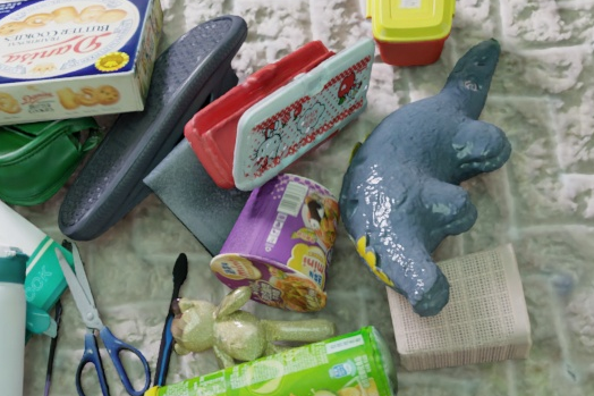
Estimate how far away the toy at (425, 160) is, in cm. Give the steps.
Opposite edges: (493, 38), (388, 286)
Actual size ≈ 24.1 cm
Size in pixels = √((493 - 388)² + (286 - 38)²) = 269 px
Focal length ≈ 1040 px
Depth = focal length · actual size / size in pixels = 1040 · 24.1 / 269 = 93.2 cm
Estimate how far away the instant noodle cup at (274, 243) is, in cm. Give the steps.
Opposite edges: (287, 174), (264, 304)
Actual size ≈ 12.4 cm
Size in pixels = √((287 - 264)² + (304 - 174)²) = 132 px
Depth = focal length · actual size / size in pixels = 1040 · 12.4 / 132 = 97.7 cm
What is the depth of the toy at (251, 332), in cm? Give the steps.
Opposite edges: (176, 351), (332, 322)
Actual size ≈ 15.0 cm
Size in pixels = √((332 - 176)² + (351 - 322)²) = 159 px
Depth = focal length · actual size / size in pixels = 1040 · 15.0 / 159 = 98.1 cm
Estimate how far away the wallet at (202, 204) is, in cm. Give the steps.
Opposite edges: (161, 161), (231, 230)
Actual size ≈ 9.4 cm
Size in pixels = √((231 - 161)² + (230 - 161)²) = 98 px
Depth = focal length · actual size / size in pixels = 1040 · 9.4 / 98 = 99.8 cm
